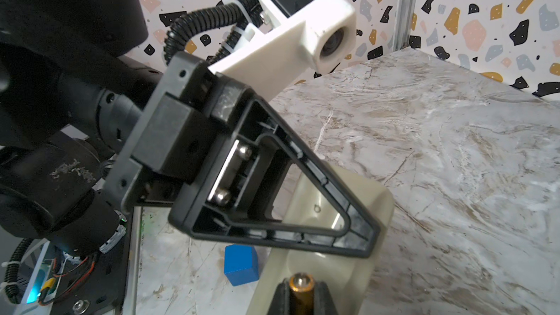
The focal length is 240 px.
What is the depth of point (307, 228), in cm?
10.6
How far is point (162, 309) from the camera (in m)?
0.256
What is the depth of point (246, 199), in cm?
11.5
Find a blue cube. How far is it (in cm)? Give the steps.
Pixel: (241, 269)
Opposite edges: (224, 265), (258, 265)
Apparent size = 258 − 224 = 34 px
Real size ≈ 3.5 cm
Distance from the camera = focal length × real size ÷ apparent size = 240 × 3.5 ÷ 34 = 24.7 cm
